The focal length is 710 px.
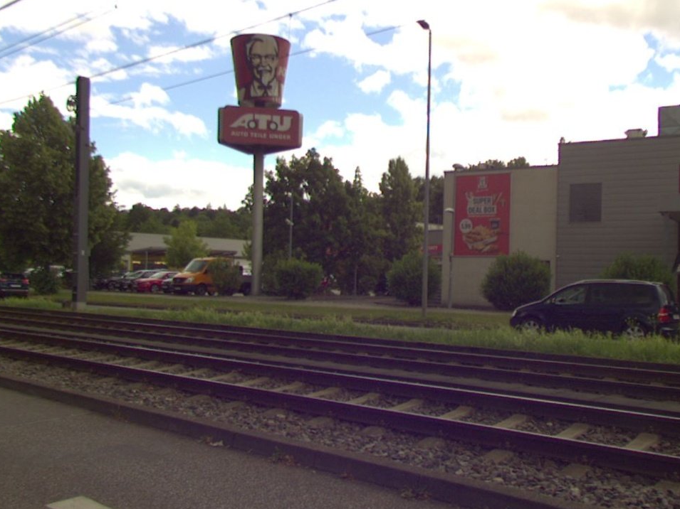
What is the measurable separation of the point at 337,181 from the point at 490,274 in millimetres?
18125

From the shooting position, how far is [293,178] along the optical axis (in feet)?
141

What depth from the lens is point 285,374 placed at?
9641 mm

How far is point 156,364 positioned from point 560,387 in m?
6.33

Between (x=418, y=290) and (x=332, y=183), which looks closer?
(x=418, y=290)

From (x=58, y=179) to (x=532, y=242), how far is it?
26763mm

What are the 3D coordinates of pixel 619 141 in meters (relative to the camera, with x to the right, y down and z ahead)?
(12.76, -5.03, 31.90)

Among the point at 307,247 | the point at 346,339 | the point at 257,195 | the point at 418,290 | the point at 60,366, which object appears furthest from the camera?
the point at 307,247

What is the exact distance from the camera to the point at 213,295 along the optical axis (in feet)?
132

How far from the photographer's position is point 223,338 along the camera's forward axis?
16.2m

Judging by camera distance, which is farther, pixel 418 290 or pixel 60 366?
pixel 418 290

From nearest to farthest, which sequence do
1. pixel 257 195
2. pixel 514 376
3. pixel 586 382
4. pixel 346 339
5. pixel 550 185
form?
pixel 586 382, pixel 514 376, pixel 346 339, pixel 550 185, pixel 257 195

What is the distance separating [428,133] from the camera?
25258 millimetres

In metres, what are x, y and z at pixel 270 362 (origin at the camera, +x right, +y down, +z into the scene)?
(-1.08, 1.67, 11.20)

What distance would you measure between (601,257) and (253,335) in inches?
824

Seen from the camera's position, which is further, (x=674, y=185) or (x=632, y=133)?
(x=632, y=133)

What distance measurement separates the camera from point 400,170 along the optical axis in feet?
172

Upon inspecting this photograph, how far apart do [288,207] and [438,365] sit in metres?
30.7

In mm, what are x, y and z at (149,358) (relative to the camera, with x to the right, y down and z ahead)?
(-3119, 1670, 11807)

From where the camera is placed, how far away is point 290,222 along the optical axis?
3799cm

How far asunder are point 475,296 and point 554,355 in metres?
23.9

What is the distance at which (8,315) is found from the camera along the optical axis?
78.7ft

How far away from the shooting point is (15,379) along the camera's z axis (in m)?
9.61
